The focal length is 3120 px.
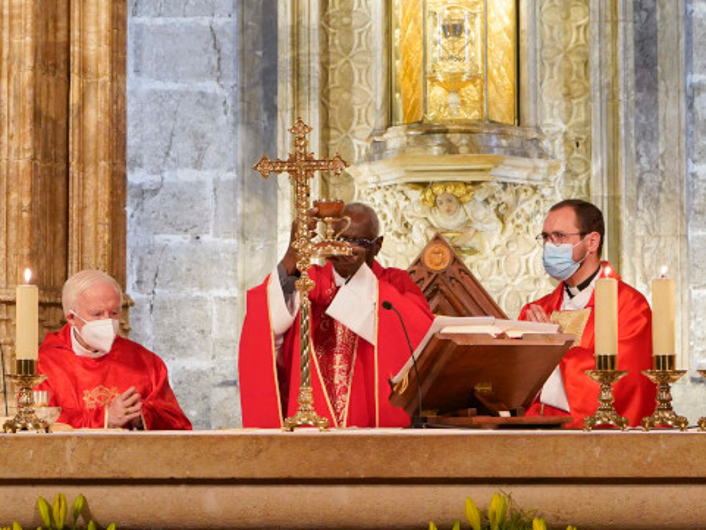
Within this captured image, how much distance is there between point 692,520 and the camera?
304 inches

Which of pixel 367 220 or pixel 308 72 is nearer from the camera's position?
pixel 367 220

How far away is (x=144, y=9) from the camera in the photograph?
20.7m

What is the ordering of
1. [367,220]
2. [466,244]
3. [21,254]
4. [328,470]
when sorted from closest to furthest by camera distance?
[328,470] < [367,220] < [21,254] < [466,244]

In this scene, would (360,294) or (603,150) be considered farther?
(603,150)

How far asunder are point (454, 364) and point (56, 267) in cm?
726

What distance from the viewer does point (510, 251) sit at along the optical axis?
20.3 m

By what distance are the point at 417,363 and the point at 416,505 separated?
1.58 metres

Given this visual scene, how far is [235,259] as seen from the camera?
66.4 feet

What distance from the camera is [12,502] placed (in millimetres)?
7875

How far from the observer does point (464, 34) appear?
64.5ft

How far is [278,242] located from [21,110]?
181 inches

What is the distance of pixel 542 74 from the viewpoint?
2056cm

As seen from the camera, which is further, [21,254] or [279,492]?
[21,254]

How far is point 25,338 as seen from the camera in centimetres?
866

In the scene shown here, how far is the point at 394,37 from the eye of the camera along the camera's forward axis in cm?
2011

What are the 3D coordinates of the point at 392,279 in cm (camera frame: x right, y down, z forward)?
(15, 6, 1213)

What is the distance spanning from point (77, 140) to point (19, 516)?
335 inches

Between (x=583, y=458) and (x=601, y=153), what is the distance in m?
12.7

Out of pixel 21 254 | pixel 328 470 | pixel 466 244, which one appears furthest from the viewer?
pixel 466 244

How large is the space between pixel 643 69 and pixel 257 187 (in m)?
2.63

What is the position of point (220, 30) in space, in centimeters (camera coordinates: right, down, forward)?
(-87, -155, 2063)

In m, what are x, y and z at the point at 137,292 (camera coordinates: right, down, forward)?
(-1.41, 0.18, 20.36)
